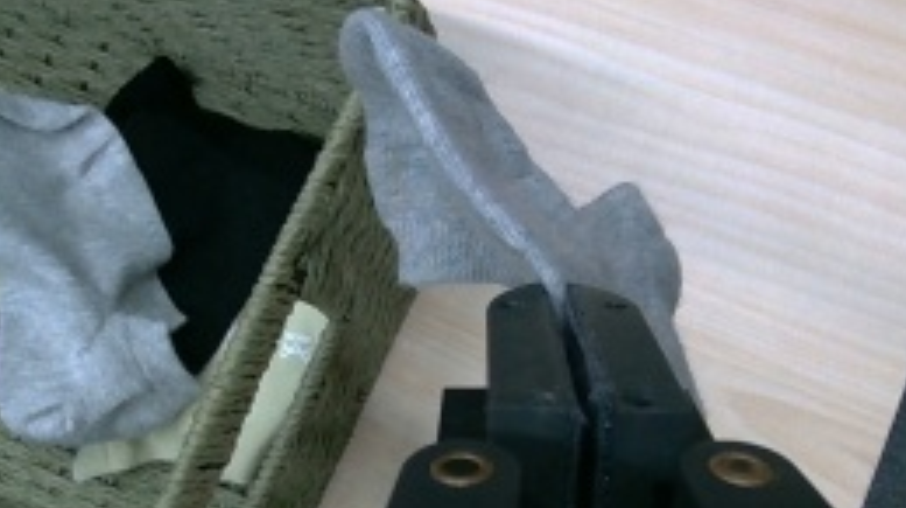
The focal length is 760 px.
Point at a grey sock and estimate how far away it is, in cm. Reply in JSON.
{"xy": [43, 204], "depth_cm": 27.5}
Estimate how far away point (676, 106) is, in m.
0.314
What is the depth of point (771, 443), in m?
0.287
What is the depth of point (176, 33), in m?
0.318
